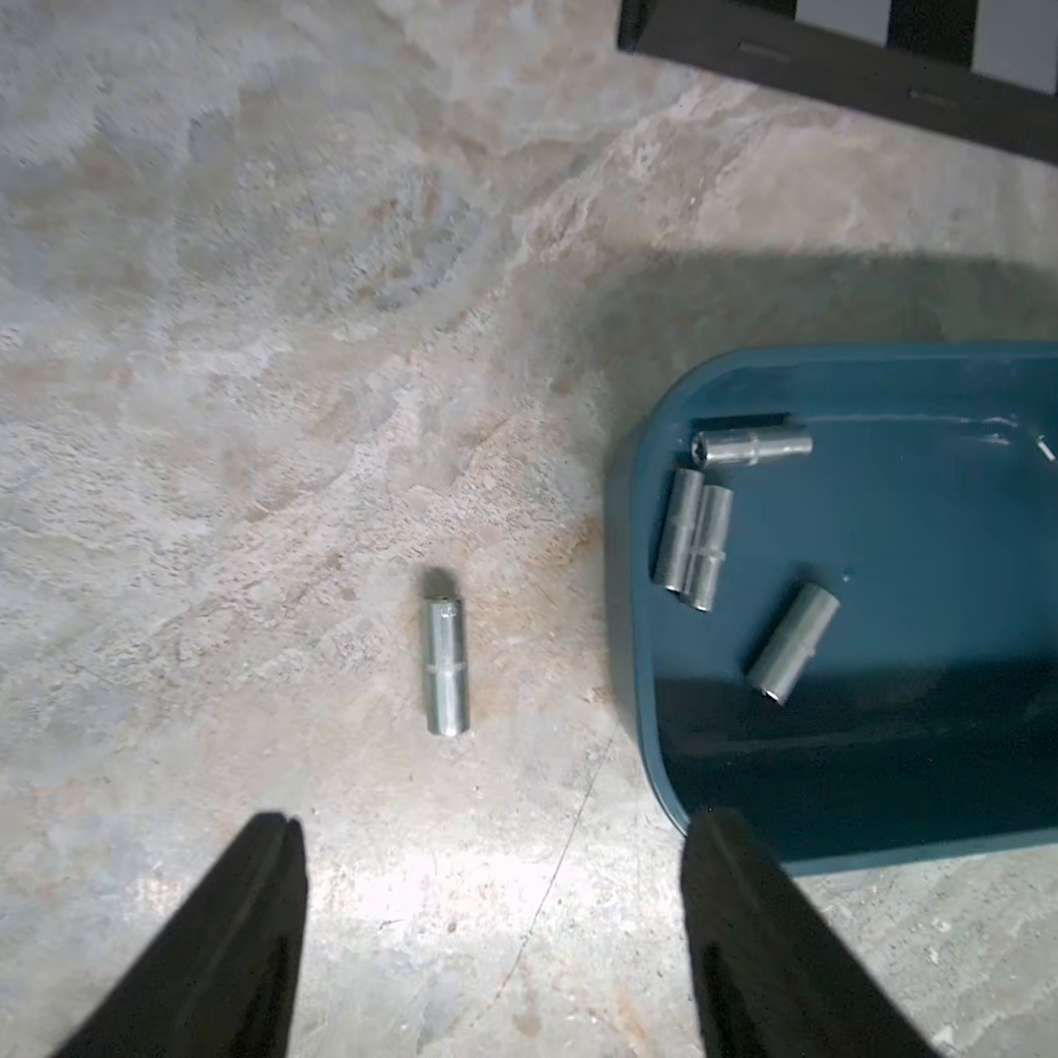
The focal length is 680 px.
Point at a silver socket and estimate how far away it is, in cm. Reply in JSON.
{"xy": [786, 654], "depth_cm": 28.2}
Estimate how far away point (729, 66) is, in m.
0.297
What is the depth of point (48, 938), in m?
0.245
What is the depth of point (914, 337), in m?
0.313
